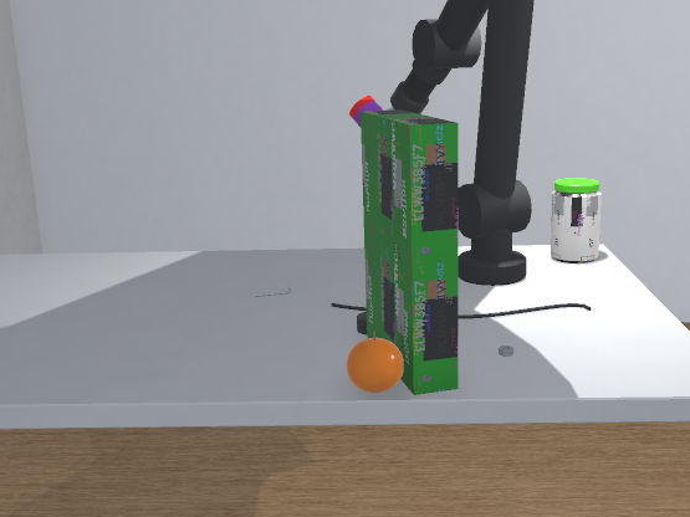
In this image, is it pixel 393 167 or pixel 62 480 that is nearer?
pixel 393 167

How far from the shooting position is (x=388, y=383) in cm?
91.9

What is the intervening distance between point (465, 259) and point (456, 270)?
45.9 cm

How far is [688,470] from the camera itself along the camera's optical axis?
8.401 ft

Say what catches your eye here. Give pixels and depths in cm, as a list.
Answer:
- box (413, 242): 88.7 cm
- jar (576, 220): 141.6 cm

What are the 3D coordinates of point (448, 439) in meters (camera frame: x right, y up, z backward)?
(0.351, -0.615, -2.830)

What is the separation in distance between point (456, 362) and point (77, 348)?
514mm

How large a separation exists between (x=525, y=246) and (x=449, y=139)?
0.74m

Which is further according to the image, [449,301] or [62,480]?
[62,480]

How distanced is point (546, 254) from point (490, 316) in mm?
379

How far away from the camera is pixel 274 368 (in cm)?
102.5

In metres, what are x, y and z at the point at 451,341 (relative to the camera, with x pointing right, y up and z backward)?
(0.119, -0.092, -0.926)

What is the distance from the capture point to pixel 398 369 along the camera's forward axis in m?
0.92

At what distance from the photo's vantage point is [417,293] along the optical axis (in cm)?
90.2

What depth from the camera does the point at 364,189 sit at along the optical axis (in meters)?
1.05

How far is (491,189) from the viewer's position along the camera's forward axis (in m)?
1.31

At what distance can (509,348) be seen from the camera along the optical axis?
1042mm
